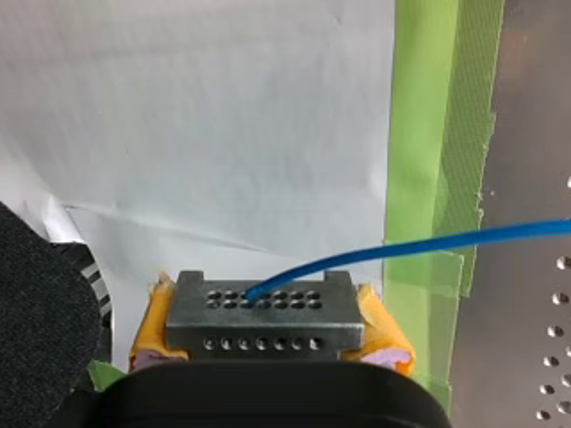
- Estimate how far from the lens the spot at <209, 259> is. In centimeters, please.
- About 37.0 cm
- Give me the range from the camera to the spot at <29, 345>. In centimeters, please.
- About 42.3 cm
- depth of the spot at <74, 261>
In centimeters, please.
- About 49.6 cm
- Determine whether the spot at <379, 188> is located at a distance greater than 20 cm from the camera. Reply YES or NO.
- YES
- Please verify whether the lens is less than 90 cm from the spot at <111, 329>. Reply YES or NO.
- YES
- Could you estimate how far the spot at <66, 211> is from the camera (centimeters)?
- About 43.6 cm
